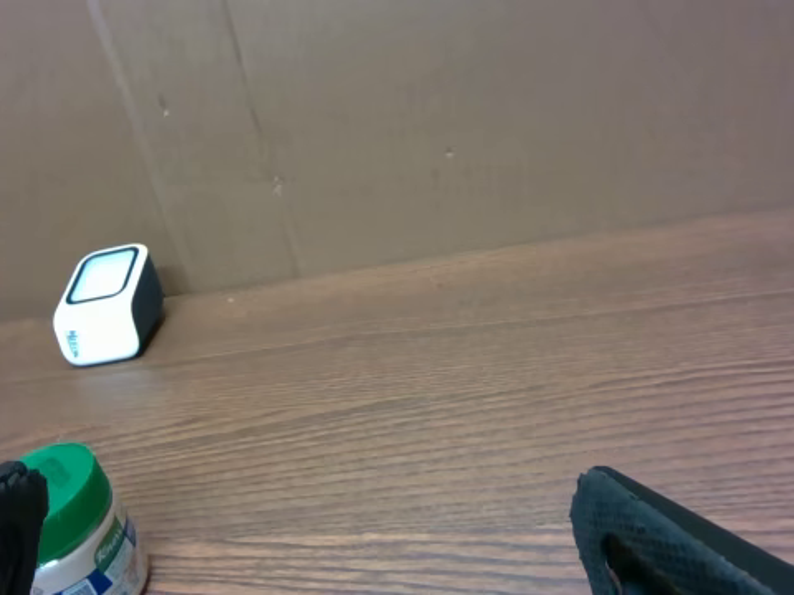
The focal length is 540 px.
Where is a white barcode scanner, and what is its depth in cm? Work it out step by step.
Location: (110, 311)
Endpoints: (55, 316), (160, 295)
Apparent size = √((160 − 55)² + (316 − 295)²) = 107 px
Actual size ≈ 11.3 cm
Depth = focal length × actual size / apparent size = 540 × 11.3 / 107 = 57.0 cm
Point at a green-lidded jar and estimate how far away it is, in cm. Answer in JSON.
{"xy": [90, 559], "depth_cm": 26.4}
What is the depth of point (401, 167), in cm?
58.1
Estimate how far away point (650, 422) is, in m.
0.330
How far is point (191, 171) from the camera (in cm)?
62.3
